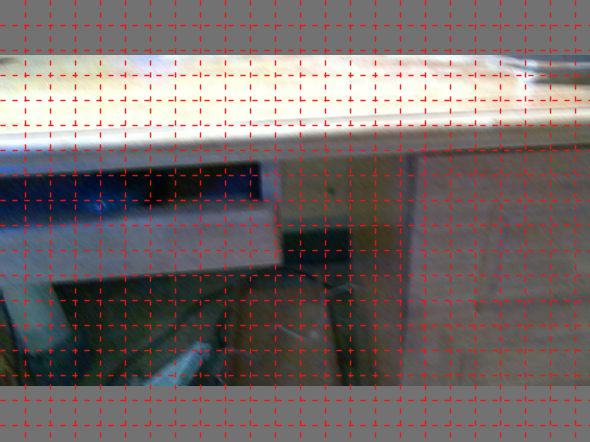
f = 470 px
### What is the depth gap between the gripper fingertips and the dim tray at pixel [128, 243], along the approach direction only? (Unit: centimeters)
Projected onto the approach axis, the distance from the fingertips to the dim tray at pixel [128, 243] comes to 22 centimeters.

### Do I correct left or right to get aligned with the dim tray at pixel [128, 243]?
Relative to the gripper, the dim tray at pixel [128, 243] is on the left.

